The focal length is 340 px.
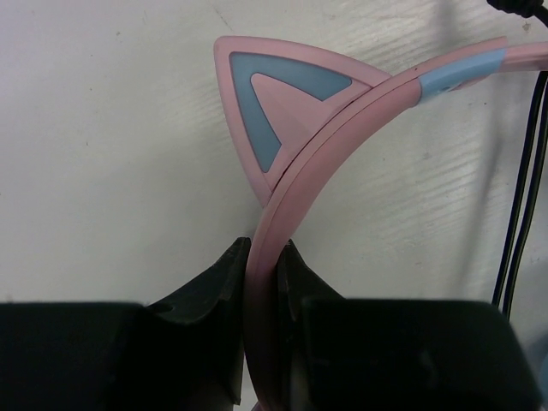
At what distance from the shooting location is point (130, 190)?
156mm

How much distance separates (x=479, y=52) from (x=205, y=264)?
13.5 centimetres

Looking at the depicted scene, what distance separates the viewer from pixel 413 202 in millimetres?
142

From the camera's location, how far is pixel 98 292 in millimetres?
175

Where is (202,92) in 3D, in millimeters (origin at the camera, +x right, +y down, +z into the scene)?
(-31, -49, 140)

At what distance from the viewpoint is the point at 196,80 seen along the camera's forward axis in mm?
139

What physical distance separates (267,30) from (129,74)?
61mm

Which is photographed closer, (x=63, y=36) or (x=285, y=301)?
(x=285, y=301)

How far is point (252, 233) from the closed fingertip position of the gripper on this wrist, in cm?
0.9

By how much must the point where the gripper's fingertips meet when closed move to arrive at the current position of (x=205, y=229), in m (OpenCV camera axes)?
(-0.027, -0.007, 0.008)

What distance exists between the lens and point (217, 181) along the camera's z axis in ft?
0.492

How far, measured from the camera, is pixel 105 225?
0.163 m

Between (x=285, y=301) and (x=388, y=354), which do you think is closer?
(x=388, y=354)

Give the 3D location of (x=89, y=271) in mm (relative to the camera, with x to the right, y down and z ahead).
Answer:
(-97, 32, 172)

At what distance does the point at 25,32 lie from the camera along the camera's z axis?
142 mm

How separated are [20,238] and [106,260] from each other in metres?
0.048

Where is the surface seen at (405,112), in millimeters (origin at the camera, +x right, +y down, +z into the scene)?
(51, -39, 132)

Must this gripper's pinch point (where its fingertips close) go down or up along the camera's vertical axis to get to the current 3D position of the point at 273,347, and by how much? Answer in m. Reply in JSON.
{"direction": "down", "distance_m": 0.031}

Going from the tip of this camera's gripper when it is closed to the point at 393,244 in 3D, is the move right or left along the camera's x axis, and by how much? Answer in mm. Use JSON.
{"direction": "right", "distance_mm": 58}

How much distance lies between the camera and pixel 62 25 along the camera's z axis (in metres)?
0.139

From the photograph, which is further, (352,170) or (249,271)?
(352,170)

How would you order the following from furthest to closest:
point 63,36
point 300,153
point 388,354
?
point 63,36 > point 300,153 > point 388,354

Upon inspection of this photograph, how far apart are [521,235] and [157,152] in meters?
0.161

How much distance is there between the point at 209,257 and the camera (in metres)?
0.161

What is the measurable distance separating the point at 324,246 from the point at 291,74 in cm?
7.7

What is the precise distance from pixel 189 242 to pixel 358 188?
82 mm

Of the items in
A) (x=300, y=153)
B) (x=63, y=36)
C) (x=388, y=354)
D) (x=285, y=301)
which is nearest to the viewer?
(x=388, y=354)
